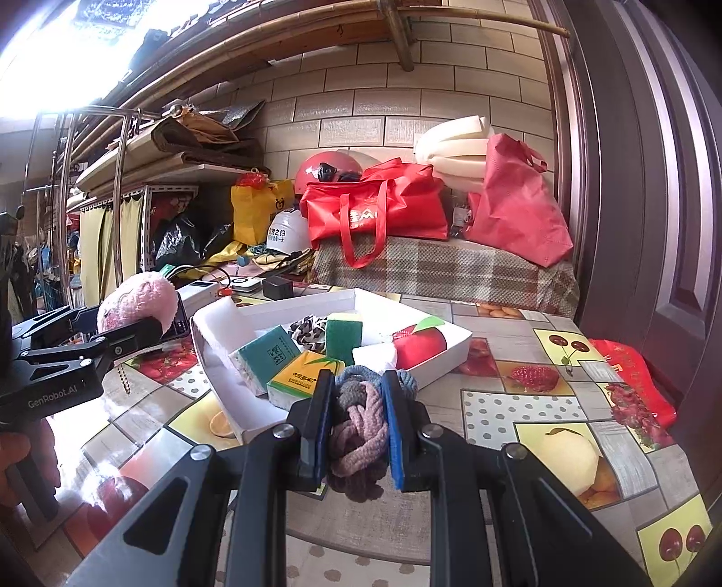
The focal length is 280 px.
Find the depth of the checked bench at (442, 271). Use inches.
I'd estimate 27 in.
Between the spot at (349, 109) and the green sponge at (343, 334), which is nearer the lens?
Pretty sure it's the green sponge at (343, 334).
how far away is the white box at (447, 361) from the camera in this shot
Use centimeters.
Around 31 cm.
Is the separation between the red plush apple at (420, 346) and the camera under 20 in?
Yes.
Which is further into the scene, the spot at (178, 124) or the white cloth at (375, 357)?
My answer is the spot at (178, 124).
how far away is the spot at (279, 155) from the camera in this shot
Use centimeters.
Depth: 108 cm.
